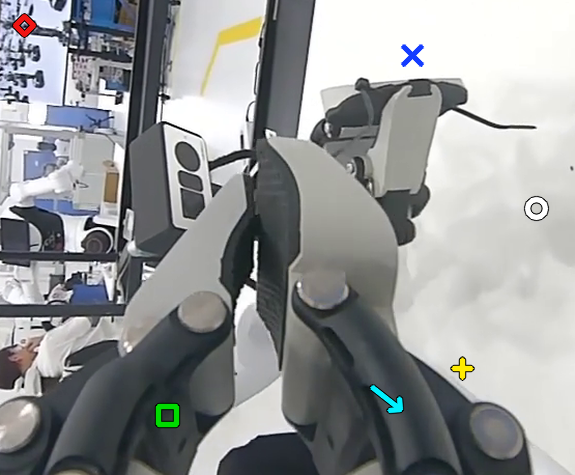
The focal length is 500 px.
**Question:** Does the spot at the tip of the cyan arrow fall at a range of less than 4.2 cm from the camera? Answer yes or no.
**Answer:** No.

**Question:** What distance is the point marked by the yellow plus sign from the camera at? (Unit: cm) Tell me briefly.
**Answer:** Roughly 36.8 cm.

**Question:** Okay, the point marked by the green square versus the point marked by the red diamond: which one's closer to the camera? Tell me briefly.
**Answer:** The point marked by the green square.

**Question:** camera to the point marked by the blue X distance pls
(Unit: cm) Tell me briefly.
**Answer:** About 40.6 cm.

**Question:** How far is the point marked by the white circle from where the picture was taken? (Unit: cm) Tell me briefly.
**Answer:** Roughly 30.5 cm from the viewpoint.

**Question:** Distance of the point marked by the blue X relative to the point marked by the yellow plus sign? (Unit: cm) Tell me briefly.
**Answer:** Around 24.2 cm.

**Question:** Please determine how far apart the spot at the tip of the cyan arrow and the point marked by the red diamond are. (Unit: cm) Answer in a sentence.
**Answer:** The distance is about 412.8 cm.

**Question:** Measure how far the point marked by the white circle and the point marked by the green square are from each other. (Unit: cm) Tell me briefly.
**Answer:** Roughly 27.7 cm.

